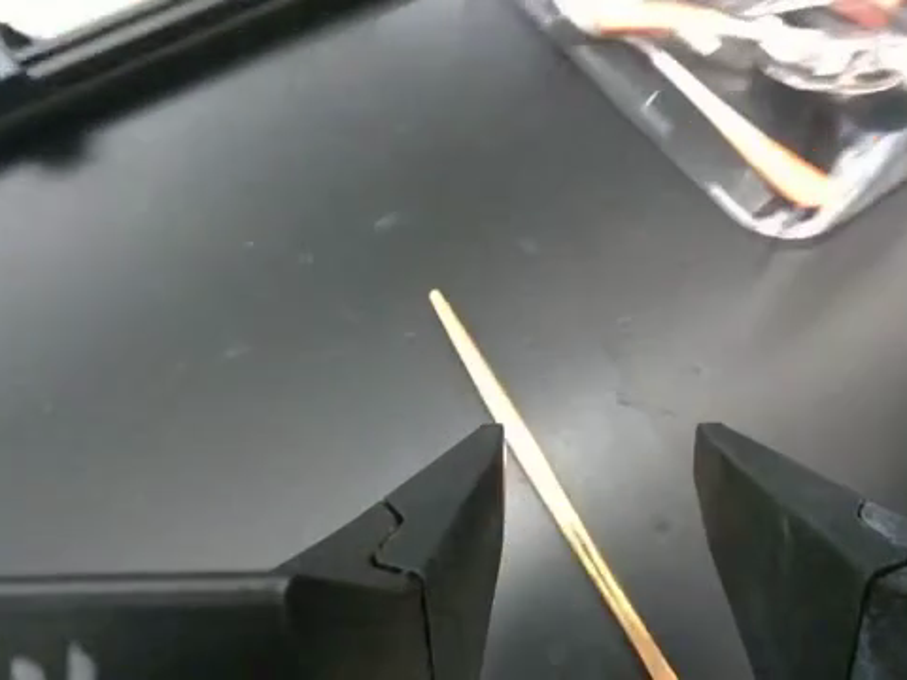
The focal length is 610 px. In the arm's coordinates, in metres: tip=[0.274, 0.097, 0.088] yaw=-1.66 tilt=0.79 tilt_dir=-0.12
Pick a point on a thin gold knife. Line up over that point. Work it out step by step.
Thin gold knife: at (522, 454)
Going straight down, the gripper lands at: (571, 529)
Gap right in the image: about -0.016 m
Gap up in the image: about 0.024 m
Image right, in the arm's axes = (cos(yaw), sin(yaw)) = (cos(-1.66), sin(-1.66)) = (-0.089, -0.996)
Image up, in the arm's axes = (-sin(yaw), cos(yaw)) = (0.996, -0.089)
Move = gap right * image right + gap up * image up = -0.016 * (-0.089, -0.996) + 0.024 * (0.996, -0.089) = (0.025, 0.014) m
New position = tip + move = (0.274, 0.097) + (0.025, 0.014) = (0.299, 0.111) m
Length of the move = sqrt(0.025^2 + 0.014^2) = 0.029 m
Lined up before moving (within 0.02 m)? 0.029 >= 0.02, so no
